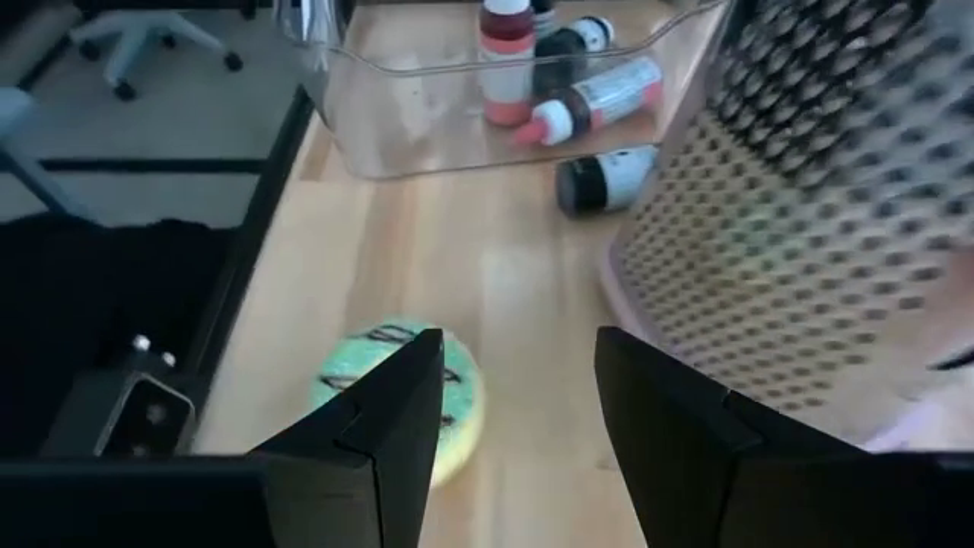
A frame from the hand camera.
<question>If the image were flipped top-to-bottom, would the donut lie to the right or left of the loose dark bottle at (600, 174)?</question>
<answer>left</answer>
<question>Which way would you flick the donut, left or right from the camera's view, to widen its gap to the loose dark bottle at (600, 174)?</question>
<answer>left</answer>
